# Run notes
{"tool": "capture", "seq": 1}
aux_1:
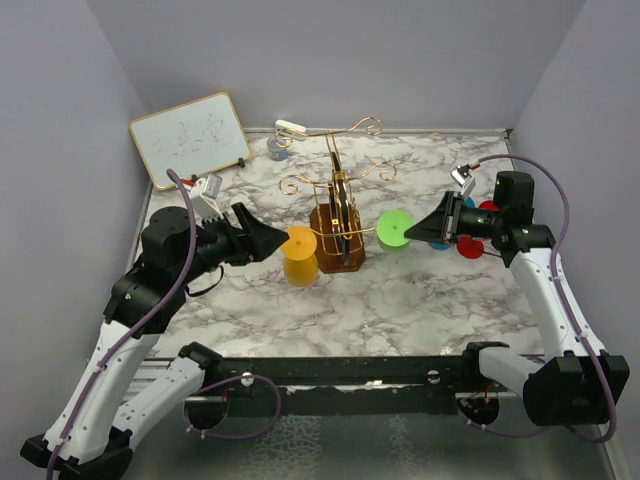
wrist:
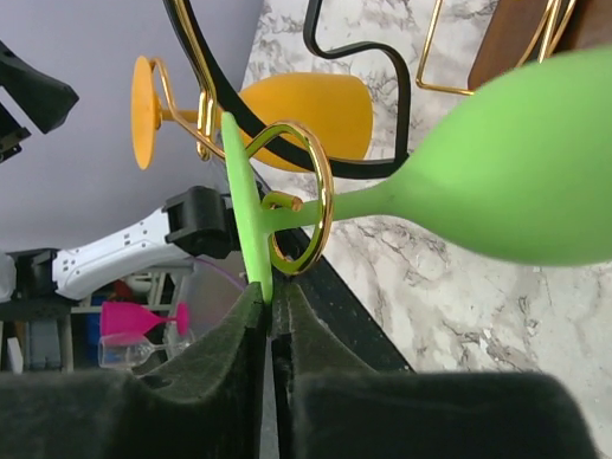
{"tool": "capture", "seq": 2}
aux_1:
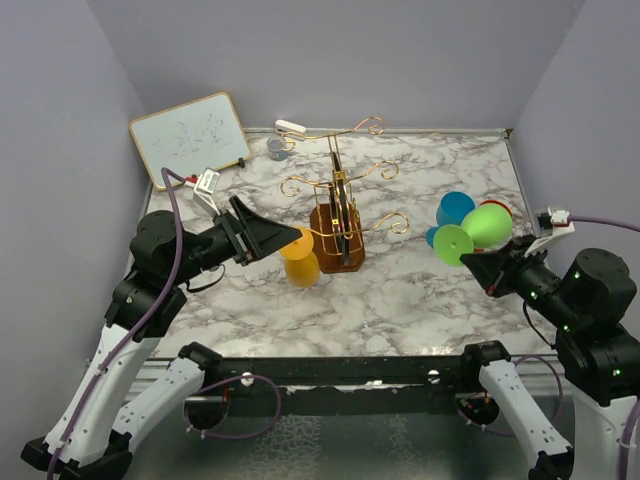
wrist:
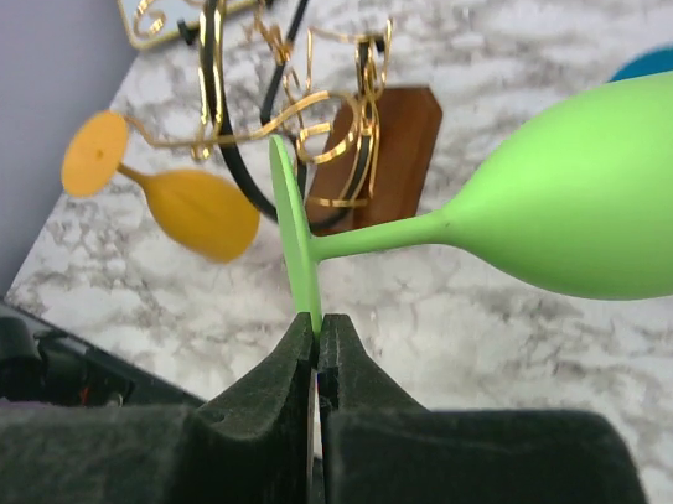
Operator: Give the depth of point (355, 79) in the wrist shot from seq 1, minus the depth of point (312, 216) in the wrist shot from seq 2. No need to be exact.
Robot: -20 cm
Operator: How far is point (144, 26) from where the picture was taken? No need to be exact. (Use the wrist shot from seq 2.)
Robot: 83 cm
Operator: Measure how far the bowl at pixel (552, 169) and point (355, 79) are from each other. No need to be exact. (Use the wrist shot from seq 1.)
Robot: 24 cm
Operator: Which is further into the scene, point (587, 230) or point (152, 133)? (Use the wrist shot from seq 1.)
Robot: Point (152, 133)
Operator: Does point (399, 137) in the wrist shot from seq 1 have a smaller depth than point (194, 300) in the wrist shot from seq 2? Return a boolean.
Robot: True
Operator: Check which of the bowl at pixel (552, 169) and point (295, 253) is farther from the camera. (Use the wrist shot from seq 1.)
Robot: Point (295, 253)
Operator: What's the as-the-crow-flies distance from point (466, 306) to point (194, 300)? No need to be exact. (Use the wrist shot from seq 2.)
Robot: 34 cm
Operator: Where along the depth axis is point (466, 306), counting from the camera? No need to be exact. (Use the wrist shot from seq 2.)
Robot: 48 cm
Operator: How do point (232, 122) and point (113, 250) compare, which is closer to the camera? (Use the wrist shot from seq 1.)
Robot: Point (232, 122)
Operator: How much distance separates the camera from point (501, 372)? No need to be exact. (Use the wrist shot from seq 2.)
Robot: 44 cm
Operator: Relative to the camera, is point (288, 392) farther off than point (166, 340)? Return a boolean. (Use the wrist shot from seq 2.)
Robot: False
